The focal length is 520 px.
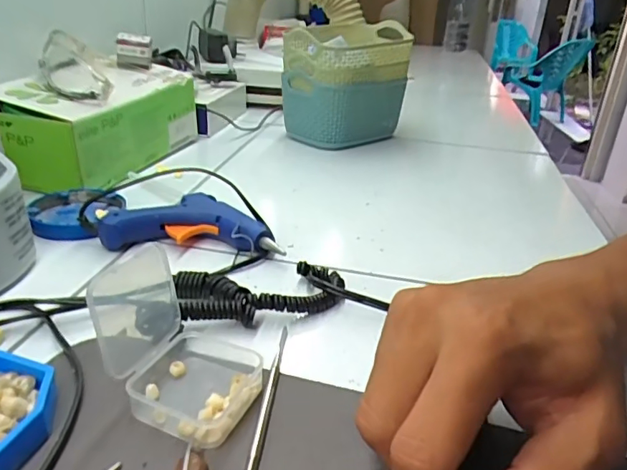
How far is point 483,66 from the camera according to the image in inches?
79.70

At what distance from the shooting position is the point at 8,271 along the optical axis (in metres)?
0.35

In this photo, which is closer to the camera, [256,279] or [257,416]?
[257,416]

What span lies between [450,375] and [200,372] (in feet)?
0.51

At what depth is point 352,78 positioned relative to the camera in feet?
2.13

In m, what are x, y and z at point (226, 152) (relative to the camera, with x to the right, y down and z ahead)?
(-0.117, -0.110, 0.702)

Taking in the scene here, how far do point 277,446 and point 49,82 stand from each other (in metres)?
0.44

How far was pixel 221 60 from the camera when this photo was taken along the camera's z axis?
79.4 cm

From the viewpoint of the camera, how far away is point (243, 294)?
0.34 meters

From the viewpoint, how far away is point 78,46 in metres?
0.58

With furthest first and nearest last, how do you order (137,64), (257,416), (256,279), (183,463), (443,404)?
(137,64), (256,279), (257,416), (183,463), (443,404)

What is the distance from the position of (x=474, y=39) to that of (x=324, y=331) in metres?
1.99

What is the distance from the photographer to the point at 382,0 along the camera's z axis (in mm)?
2004

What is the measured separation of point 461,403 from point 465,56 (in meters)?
2.01

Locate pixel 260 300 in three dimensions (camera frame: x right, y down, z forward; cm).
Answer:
(-3.4, 4.2, 33.7)

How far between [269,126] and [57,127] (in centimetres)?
37.1

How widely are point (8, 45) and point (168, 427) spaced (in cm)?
46.1

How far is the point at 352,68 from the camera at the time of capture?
0.65 meters

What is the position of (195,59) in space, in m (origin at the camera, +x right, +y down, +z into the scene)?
(-0.178, -0.263, 0.786)

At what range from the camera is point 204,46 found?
0.84 metres

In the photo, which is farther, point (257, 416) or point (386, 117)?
point (386, 117)

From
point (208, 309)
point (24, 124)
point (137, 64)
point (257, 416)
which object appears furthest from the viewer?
point (137, 64)

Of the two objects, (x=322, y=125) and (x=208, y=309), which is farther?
(x=322, y=125)
